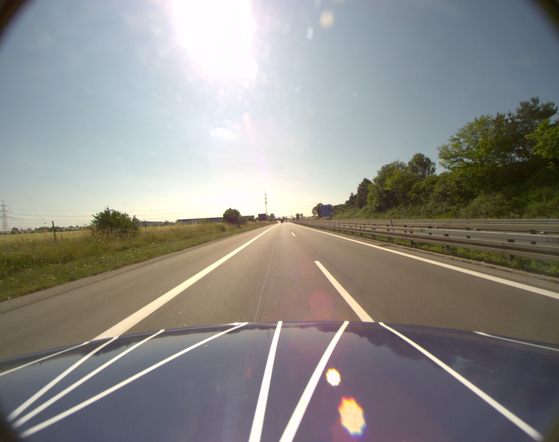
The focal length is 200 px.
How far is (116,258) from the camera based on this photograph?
934cm

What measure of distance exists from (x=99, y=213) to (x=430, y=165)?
172 ft

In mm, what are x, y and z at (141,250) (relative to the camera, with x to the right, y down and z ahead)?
(-8137, 1564, 11460)

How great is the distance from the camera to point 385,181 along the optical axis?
46.6m

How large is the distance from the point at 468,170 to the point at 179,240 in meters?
36.8

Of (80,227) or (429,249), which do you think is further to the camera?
(80,227)

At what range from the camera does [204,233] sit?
21.7 m

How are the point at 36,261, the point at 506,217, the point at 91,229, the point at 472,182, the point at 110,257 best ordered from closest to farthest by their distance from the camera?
the point at 36,261 < the point at 110,257 < the point at 91,229 < the point at 506,217 < the point at 472,182

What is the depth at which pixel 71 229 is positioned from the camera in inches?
391

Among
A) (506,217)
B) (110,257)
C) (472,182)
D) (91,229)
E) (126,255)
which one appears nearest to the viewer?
(110,257)

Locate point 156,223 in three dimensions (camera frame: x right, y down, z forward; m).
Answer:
(-10.53, 0.03, 16.68)

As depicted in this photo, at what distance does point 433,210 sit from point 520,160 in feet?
35.0

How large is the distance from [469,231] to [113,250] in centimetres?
1623

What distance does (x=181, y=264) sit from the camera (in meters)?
8.09

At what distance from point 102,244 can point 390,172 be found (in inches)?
2107

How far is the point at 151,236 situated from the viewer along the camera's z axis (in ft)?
45.0

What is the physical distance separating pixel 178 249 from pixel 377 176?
52888 mm

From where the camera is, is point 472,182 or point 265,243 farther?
point 472,182

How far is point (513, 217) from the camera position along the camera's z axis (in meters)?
20.0

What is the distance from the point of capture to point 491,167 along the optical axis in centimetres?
2314

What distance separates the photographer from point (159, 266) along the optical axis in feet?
26.0

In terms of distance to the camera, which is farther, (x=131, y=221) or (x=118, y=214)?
(x=131, y=221)

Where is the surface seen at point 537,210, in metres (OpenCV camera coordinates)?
(24.06, -1.14, 18.38)
